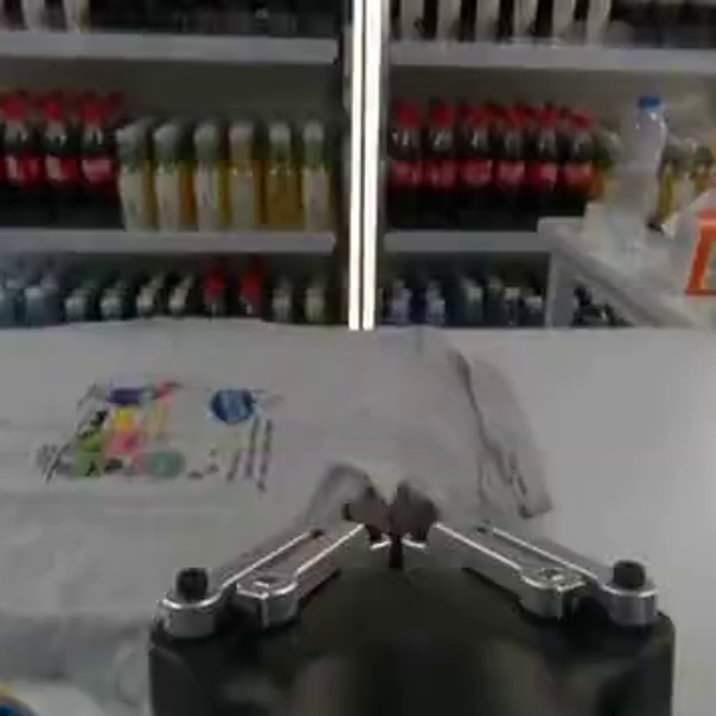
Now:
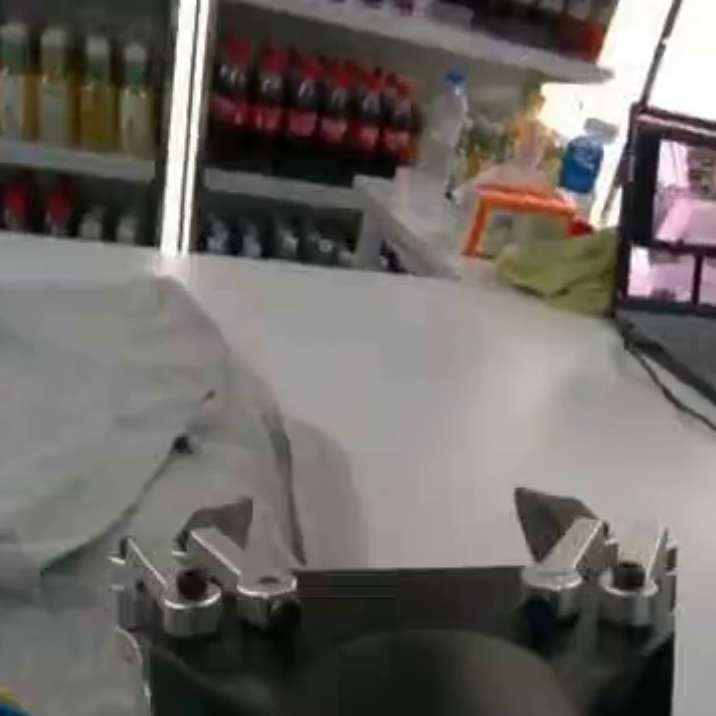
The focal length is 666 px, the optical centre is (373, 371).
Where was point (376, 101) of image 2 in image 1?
[552, 138]
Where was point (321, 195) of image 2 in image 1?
[505, 242]
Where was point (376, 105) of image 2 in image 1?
[552, 142]
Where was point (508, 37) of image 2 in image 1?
[695, 44]
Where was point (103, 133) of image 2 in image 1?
[287, 213]
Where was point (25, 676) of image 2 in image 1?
out of view
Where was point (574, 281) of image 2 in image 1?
out of view
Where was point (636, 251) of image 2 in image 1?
out of view
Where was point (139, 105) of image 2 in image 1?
[319, 181]
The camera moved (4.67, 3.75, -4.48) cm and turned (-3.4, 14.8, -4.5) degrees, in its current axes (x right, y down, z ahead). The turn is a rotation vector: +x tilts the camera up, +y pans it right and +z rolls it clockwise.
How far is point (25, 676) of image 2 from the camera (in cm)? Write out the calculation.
In image 1: out of view, so can't triangulate
Depth: about 23.7 cm
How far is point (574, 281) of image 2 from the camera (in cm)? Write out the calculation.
In image 1: out of view, so can't triangulate
Depth: about 80.0 cm
